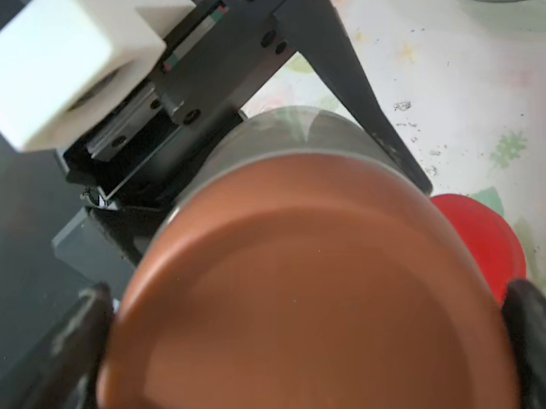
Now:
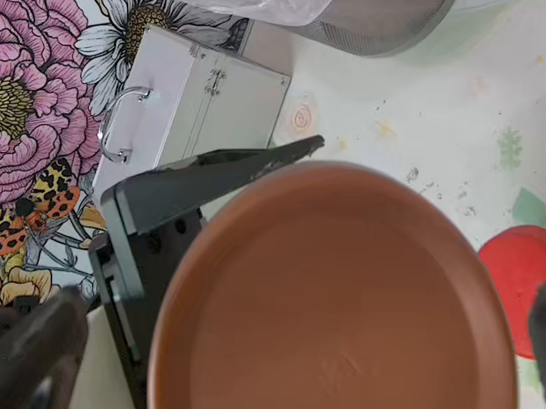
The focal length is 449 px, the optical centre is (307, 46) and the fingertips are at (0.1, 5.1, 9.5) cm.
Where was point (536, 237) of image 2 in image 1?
[494, 220]
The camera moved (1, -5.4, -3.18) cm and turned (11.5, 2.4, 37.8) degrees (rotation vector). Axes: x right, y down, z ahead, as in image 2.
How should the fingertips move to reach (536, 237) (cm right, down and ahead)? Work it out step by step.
Match in image 1: (494, 220)
Lens distortion: small
Without the rotation = (494, 220) rotated by (-11.5, -2.4, -37.8) degrees = (585, 161)
Parallax in y = 161 - 237 = -76 px
Pixels from centre = 161 - 46 = 115 px
Depth = (focal length * move down - pixels from centre * move ahead) / parallax = (449 * (-5.4) - 115 * (-3.18)) / (-76) = (-2424.6 - (-365.7)) / (-76) = -2058.9 / (-76) = 27.1 cm
Right of the camera ~ 13.9 cm
Down from the camera ~ 10.7 cm
Offset = (right, down, depth) - fingertips = (13.9, 10.7, 27.1) - (0.1, 5.1, 9.5) = (13.8, 5.6, 17.6) cm
Between the fingers? no
